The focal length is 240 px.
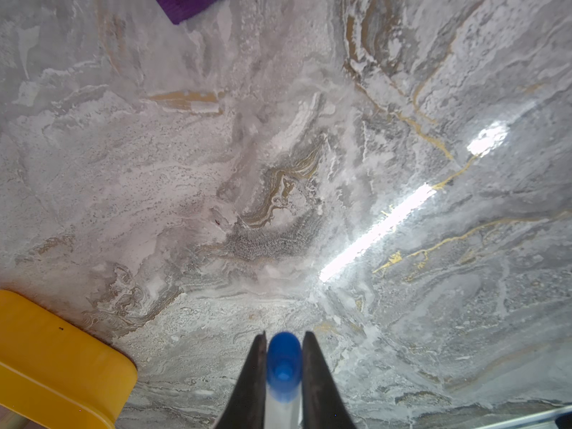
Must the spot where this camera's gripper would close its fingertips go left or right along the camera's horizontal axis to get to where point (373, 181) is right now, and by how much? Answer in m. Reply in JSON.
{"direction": "right", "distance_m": 0.058}

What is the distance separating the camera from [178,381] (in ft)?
1.150

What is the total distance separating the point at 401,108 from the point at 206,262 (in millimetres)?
190

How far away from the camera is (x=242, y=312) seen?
0.815 feet

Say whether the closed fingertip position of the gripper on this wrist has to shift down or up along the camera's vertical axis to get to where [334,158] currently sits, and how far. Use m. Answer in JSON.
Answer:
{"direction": "up", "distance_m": 0.083}

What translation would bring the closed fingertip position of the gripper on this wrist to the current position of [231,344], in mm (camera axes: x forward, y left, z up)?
(183, 61, -90)

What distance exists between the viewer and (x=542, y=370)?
210 mm

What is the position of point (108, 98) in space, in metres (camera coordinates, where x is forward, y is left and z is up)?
(0.163, 0.123, 0.075)

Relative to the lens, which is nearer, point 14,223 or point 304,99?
point 304,99

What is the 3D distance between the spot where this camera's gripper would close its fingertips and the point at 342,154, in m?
0.109

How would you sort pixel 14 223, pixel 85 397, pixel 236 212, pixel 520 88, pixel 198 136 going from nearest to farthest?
1. pixel 520 88
2. pixel 198 136
3. pixel 236 212
4. pixel 14 223
5. pixel 85 397

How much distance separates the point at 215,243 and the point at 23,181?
0.188m

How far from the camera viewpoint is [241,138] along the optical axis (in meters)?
0.160

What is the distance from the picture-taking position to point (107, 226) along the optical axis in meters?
0.224

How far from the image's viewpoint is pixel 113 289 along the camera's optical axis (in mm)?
271

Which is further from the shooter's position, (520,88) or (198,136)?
(198,136)

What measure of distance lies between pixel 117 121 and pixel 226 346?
0.242 m

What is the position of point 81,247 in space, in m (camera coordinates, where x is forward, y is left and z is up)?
(0.246, 0.213, -0.031)

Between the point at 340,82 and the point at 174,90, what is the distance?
0.340ft

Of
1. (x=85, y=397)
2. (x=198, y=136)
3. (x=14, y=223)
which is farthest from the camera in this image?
(x=85, y=397)

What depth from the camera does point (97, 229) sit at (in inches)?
8.99

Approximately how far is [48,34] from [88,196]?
113 mm

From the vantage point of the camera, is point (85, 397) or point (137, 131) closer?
point (137, 131)

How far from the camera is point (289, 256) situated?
0.661ft

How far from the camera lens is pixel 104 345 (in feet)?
1.080

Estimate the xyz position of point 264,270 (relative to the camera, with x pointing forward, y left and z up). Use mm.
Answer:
(214, 20, -46)

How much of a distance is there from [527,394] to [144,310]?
1.288ft
